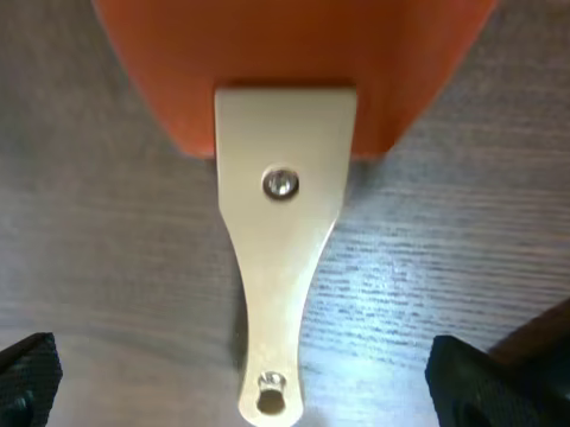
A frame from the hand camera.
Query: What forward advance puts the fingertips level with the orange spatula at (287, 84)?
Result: 0.024m
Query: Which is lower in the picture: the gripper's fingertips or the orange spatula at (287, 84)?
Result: the gripper's fingertips
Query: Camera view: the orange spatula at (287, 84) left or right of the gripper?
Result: right
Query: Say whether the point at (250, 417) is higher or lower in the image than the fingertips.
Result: lower
